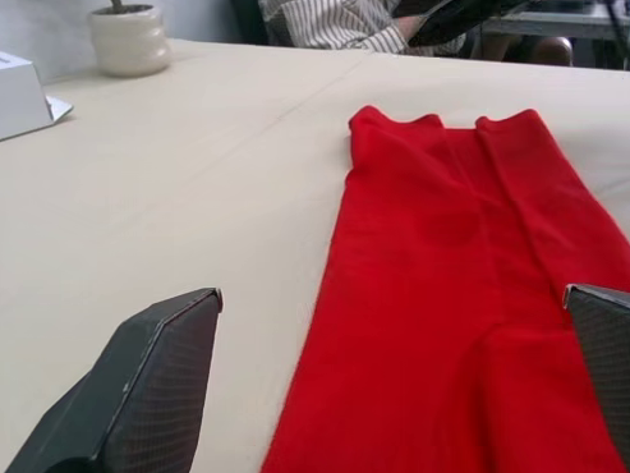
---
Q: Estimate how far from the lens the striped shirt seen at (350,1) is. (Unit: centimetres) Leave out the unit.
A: 94.2
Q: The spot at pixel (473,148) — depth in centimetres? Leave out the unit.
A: 41.0
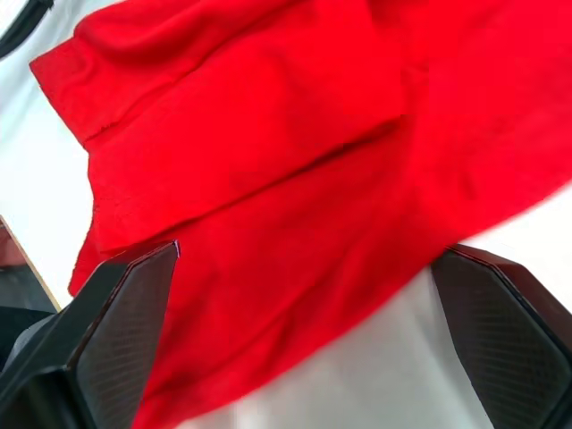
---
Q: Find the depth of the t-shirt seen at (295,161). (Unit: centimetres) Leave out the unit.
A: 10.9
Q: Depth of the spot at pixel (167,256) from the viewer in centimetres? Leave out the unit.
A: 9.3
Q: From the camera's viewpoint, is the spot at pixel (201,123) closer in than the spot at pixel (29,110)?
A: Yep.
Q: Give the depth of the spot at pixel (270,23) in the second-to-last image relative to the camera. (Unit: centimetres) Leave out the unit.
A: 96.7
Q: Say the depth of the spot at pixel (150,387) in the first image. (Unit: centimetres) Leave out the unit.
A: 6.7
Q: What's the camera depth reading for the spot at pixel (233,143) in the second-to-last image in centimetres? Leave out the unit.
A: 48.0
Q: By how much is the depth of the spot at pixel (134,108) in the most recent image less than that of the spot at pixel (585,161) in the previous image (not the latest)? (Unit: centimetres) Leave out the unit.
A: 24.4
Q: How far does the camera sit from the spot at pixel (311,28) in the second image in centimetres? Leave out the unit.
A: 11.4
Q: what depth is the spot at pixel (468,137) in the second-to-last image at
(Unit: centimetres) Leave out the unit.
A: 42.6
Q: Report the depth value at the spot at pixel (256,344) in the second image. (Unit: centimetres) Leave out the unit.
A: 10.6
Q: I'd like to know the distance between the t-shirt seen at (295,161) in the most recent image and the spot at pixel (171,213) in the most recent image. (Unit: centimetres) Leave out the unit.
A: 4.6
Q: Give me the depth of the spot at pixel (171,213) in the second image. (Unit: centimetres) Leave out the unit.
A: 12.0
